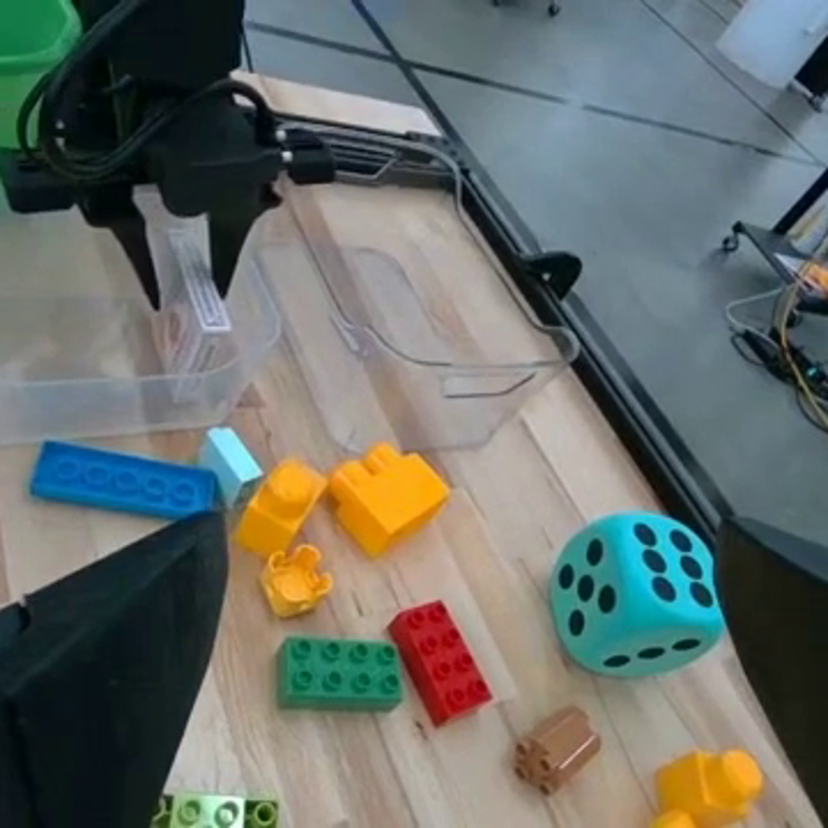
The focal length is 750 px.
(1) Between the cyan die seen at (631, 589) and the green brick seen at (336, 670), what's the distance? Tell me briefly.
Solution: About 18.2 cm.
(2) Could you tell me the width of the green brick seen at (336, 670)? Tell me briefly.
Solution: 3.5 cm or so.
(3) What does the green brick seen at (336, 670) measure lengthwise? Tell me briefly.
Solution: I'd put the green brick seen at (336, 670) at 6.5 cm.
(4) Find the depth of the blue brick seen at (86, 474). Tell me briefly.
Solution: It's roughly 41.6 cm from the lens.
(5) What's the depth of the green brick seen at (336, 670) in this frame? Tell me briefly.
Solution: Its depth is about 39.5 cm.
